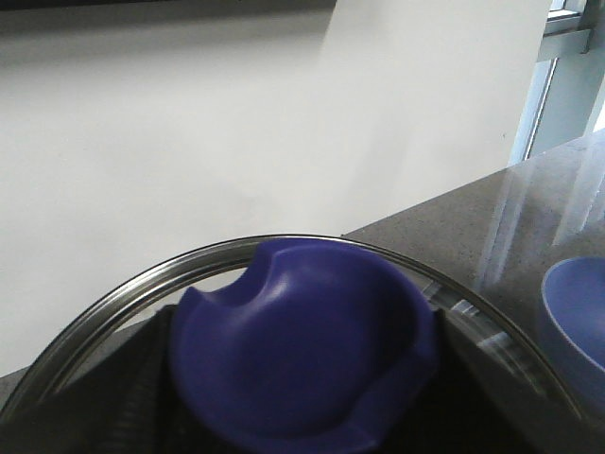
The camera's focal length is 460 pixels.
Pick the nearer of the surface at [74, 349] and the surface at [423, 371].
surface at [423, 371]
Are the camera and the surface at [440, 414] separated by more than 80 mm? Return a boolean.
True
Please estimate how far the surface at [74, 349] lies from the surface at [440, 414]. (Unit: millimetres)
120
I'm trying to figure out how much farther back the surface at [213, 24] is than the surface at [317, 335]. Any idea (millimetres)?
260
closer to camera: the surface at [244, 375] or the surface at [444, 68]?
surface at [244, 375]
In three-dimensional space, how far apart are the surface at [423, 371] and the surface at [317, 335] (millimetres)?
28
